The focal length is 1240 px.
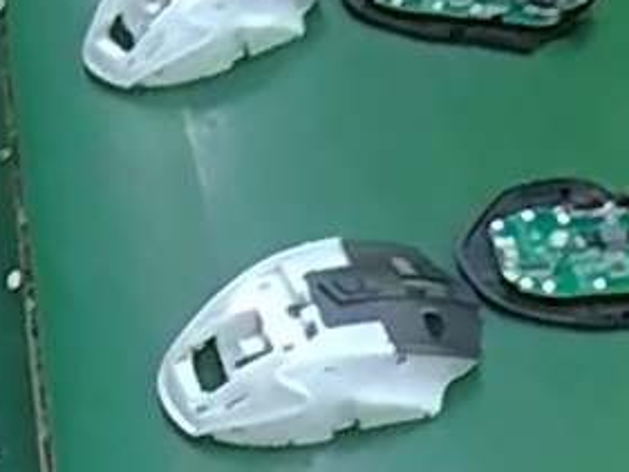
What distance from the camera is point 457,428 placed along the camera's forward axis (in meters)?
0.445

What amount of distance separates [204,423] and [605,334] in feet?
0.513

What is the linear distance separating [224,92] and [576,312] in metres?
0.197

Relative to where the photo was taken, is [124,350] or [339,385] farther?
[124,350]

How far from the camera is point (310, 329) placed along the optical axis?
0.430 m

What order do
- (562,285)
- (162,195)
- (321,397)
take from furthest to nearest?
1. (162,195)
2. (562,285)
3. (321,397)

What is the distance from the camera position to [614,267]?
485 millimetres

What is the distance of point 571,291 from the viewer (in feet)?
1.566

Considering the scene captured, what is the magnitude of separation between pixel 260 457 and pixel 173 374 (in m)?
0.044

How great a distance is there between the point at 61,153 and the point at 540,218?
21.1 centimetres

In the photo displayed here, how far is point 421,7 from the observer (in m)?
0.598

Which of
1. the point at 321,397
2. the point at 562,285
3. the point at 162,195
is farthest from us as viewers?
the point at 162,195

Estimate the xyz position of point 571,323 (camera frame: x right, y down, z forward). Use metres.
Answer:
(0.097, 0.033, 0.476)

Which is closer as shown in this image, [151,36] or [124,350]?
[124,350]

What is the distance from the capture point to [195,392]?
0.438 metres

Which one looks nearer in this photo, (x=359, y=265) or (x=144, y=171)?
(x=359, y=265)

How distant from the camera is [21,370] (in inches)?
17.91

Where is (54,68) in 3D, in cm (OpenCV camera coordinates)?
(-12.1, -7.8, 58.1)

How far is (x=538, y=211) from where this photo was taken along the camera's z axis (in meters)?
0.504

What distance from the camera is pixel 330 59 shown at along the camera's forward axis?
1.939 ft

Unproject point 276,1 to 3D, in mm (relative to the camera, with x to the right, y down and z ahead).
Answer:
(-18, -108, 581)

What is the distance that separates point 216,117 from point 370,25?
0.088 m

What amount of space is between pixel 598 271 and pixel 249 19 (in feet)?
0.650
